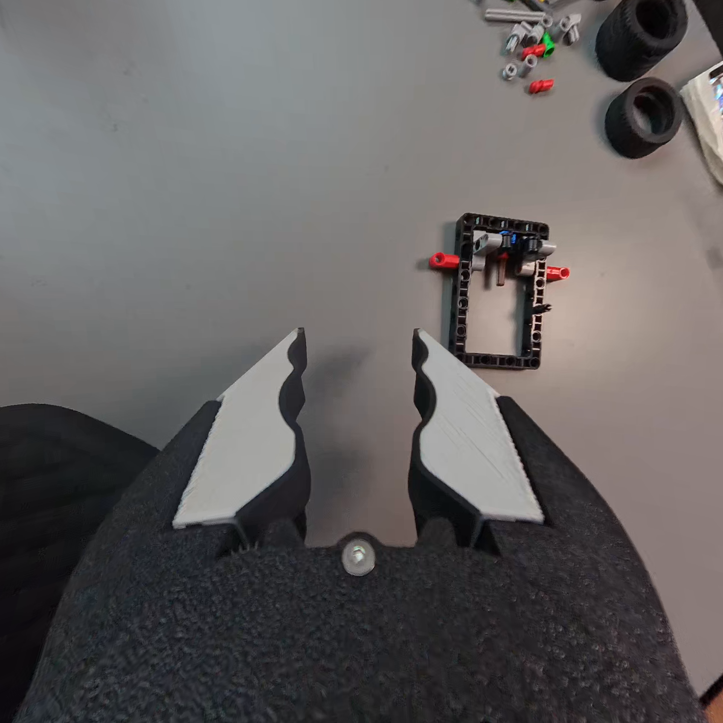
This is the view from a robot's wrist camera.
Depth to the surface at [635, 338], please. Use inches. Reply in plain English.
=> Measured from the camera, the surface at [635, 338] is 7.9 inches away.
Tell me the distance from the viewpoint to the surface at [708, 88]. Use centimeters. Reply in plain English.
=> Along the camera's viewing axis, the surface at [708, 88] is 19.6 centimeters out.
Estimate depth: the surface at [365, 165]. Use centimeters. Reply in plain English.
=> The depth of the surface at [365, 165] is 17.7 centimeters.
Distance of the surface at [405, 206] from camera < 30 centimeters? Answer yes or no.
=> Yes
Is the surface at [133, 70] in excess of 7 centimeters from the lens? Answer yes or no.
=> Yes
